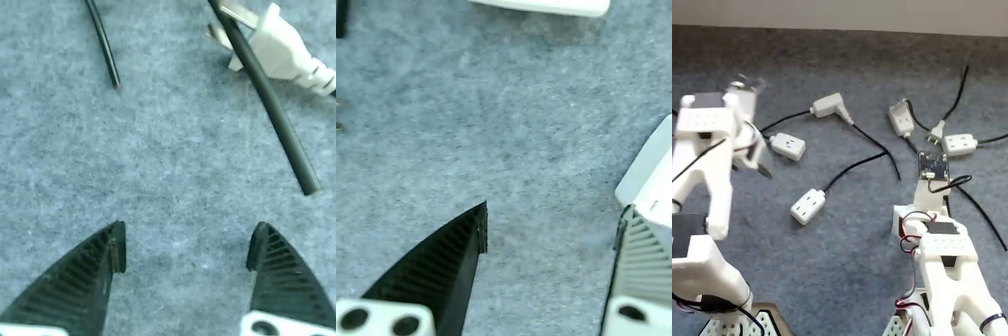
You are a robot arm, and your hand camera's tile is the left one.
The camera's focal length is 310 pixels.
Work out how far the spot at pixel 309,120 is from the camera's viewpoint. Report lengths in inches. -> In camera coordinates, the spot at pixel 309,120 has a depth of 5.0 in.
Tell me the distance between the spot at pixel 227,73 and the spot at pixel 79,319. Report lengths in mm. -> The spot at pixel 79,319 lies at a distance from the spot at pixel 227,73 of about 100 mm.
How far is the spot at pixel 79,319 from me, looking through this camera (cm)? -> The range from the camera to the spot at pixel 79,319 is 7.8 cm.
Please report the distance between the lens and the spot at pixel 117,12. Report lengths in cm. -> The range from the camera to the spot at pixel 117,12 is 12.5 cm.
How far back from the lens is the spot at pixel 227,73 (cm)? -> Looking through the camera, the spot at pixel 227,73 is about 12.6 cm away.
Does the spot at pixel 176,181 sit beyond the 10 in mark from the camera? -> No.
